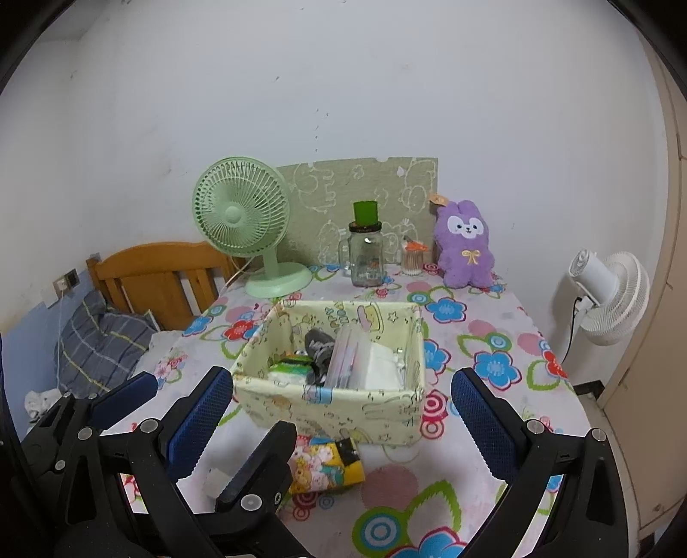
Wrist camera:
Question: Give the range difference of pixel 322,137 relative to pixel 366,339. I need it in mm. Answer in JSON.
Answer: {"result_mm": 263}

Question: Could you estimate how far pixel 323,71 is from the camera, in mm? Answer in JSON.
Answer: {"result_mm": 484}

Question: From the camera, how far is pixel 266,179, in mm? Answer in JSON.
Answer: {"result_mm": 447}

